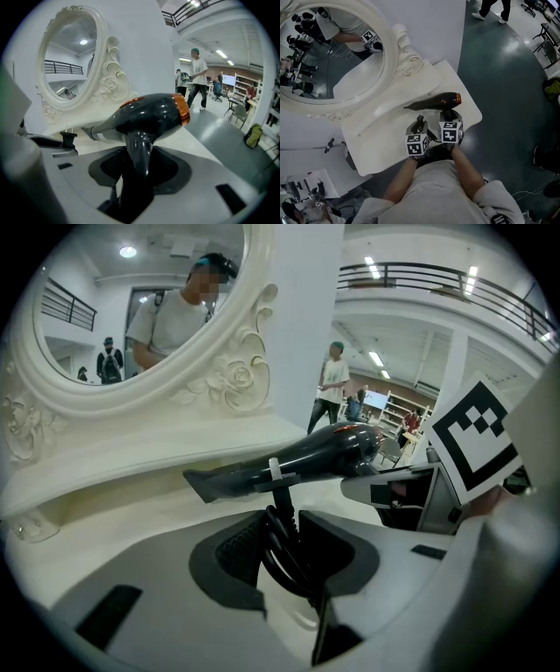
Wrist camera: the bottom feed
<question>Which one is more in the foreground, the point at <268, 561> or the hair dryer at <307, 456>?</question>
<answer>the point at <268, 561></answer>
<question>How far does the camera sit from the point at <286, 407>, in cm?</question>
<answer>45.0 cm</answer>
<question>How far into the scene is the point at <356, 486>, counting from the camera, in cm?</question>
<answer>14.8 cm</answer>
<question>Distance from camera: which is greater, the point at <199, 536> or the point at <337, 465>?</question>
<answer>the point at <337, 465></answer>
<question>Kindly provide the distance between the point at <356, 486> and the hair dryer at <307, 456>. Give it in cm.</question>
<answer>7.2 cm</answer>
